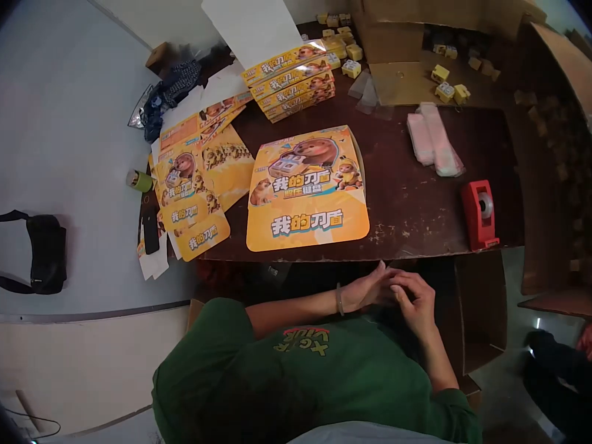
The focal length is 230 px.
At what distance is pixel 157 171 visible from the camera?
67.9cm

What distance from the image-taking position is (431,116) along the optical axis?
0.454 m

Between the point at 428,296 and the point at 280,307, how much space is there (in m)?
0.280

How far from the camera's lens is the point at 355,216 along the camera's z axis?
1.081ft

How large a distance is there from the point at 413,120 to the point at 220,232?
23.23 inches

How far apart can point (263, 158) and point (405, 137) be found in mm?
353

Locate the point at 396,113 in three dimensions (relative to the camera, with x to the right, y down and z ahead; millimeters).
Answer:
(264, -283, 507)

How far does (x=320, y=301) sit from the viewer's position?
0.426 meters

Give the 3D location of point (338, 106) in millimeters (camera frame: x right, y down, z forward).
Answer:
(118, -315, 557)

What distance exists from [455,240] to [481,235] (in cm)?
7.4

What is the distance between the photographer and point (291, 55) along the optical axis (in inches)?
15.75

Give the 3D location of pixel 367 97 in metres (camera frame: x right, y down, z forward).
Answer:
(0.197, -0.341, 0.533)

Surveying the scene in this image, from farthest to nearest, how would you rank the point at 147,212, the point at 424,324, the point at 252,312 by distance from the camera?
the point at 147,212, the point at 252,312, the point at 424,324

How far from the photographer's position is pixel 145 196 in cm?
72.2

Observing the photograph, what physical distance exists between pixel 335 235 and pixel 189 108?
2.251 ft

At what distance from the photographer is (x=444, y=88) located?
0.429 m

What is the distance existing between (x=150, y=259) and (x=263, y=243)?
1.835 ft

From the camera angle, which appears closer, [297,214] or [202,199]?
[297,214]

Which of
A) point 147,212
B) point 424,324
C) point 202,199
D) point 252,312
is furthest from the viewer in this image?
point 147,212

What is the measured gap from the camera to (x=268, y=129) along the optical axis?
0.642 meters

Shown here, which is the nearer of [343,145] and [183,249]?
[343,145]

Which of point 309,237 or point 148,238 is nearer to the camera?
point 309,237

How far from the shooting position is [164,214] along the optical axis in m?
0.663
